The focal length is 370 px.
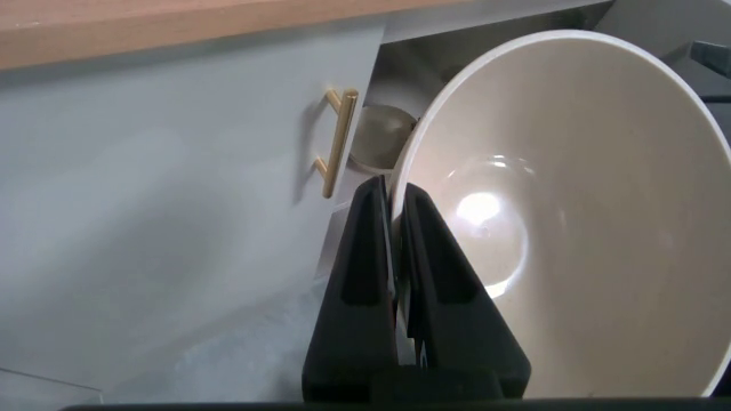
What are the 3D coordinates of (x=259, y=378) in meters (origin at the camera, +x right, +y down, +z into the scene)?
(-0.215, 0.350, 0.766)

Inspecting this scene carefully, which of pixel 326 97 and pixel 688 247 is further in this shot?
pixel 326 97

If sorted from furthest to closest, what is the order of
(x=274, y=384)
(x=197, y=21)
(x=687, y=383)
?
(x=274, y=384) > (x=197, y=21) > (x=687, y=383)

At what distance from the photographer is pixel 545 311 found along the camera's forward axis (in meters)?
0.177

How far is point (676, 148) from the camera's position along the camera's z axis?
150 mm

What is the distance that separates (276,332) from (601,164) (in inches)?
29.67

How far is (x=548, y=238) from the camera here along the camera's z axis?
182 mm

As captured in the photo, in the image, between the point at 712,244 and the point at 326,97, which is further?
the point at 326,97

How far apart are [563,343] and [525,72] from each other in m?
0.119

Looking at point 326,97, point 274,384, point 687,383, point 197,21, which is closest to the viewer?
point 687,383

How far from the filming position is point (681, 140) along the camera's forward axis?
148 mm

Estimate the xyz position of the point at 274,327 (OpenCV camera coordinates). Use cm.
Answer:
(-19.3, 25.4, 80.3)

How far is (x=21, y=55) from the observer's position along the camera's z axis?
16.4cm

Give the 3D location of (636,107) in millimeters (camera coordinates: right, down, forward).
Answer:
(110, -41, 150)

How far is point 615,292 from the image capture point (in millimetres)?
168

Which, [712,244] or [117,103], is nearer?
[712,244]

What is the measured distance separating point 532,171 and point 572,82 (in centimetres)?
4.4

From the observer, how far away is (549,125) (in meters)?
0.165

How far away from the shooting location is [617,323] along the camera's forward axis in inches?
6.40

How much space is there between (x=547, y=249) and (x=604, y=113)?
67 millimetres

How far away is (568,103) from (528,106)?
17mm

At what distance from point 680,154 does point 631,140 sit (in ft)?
0.059

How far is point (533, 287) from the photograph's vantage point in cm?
18.1
